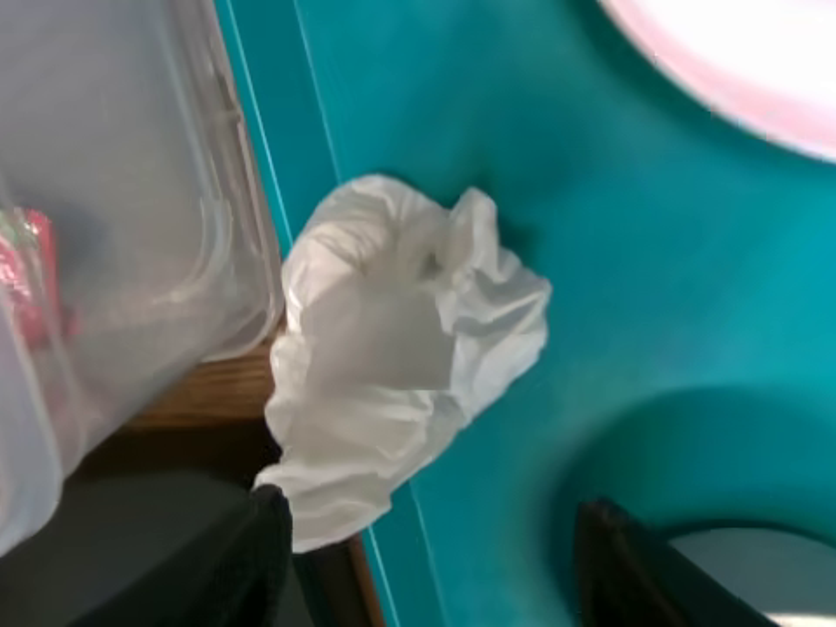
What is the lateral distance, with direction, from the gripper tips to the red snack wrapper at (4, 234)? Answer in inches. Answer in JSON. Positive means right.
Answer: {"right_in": -5.1}
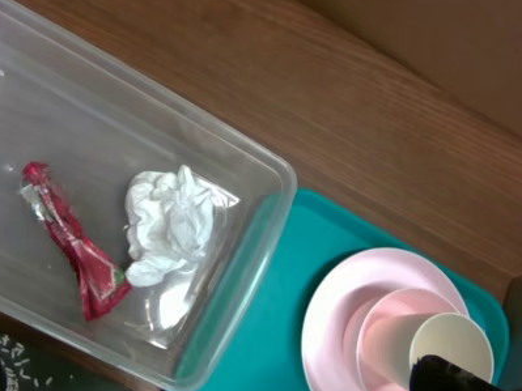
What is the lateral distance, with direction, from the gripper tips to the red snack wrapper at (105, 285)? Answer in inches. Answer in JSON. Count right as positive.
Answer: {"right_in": -3.4}
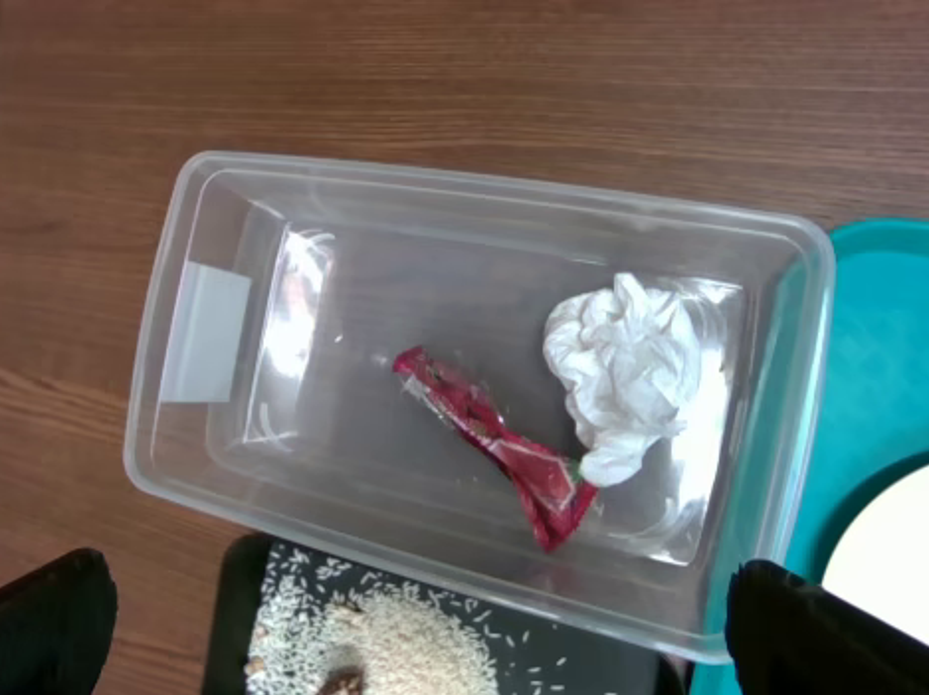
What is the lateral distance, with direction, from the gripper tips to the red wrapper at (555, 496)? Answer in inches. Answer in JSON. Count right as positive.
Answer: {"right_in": 2.8}
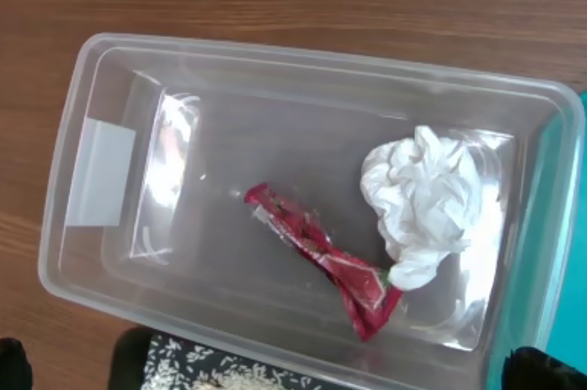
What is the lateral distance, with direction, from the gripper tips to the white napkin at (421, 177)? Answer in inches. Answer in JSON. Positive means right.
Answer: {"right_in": 3.9}
